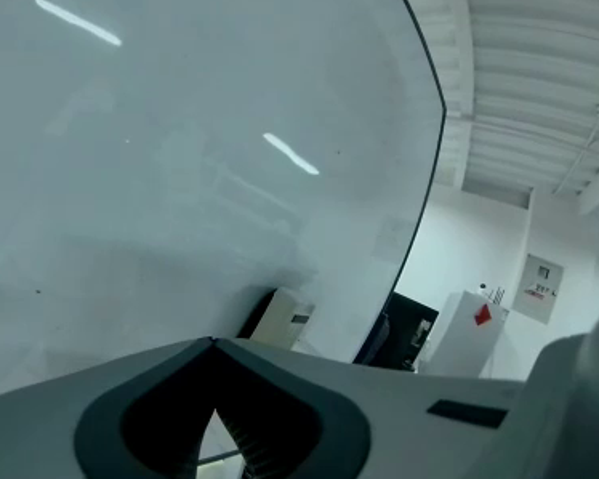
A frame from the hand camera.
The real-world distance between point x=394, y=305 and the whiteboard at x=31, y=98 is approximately 166.7cm.
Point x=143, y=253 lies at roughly 14.9cm from the camera.
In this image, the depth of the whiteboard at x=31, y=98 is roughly 6.5cm.
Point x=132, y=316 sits 15.6cm from the camera.
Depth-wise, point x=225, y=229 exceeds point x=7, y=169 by 12.9cm.
